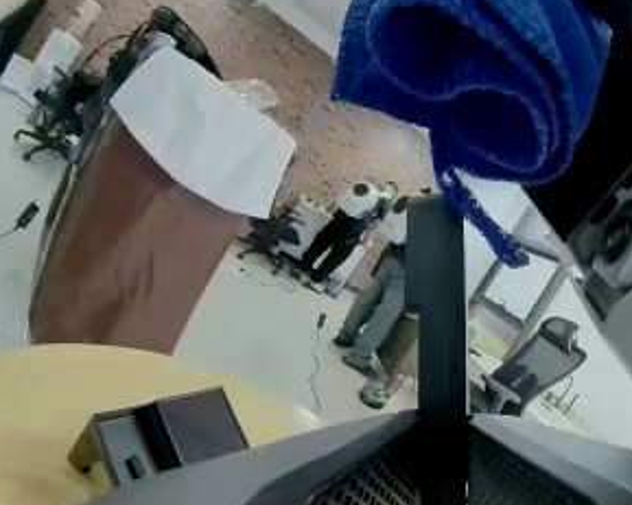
Distance, the telephone at (434,331) to the small black box at (160,436)?
(A) 24.2 cm
(B) 106.5 cm
(C) 50.7 cm
(D) 11.5 cm
(A) 24.2 cm

Please report the distance between the lens and the telephone at (434,331).
(A) 8.7 cm
(B) 4.0 cm
(C) 18.9 cm
(A) 8.7 cm

The spot at (178,44) is how far from the camera?
(A) 195.7 cm
(B) 310.5 cm
(C) 123.3 cm
(C) 123.3 cm

Tell me if the small black box at (160,436) is nearer to the camera than 59 cm.
(A) Yes
(B) No
(A) Yes

